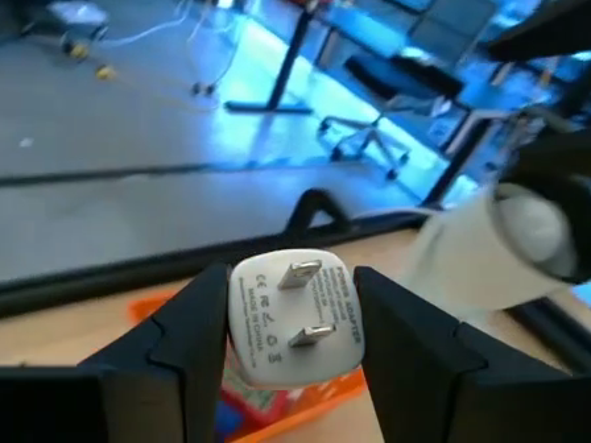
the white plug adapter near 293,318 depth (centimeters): 9
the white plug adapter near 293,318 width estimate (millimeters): 29
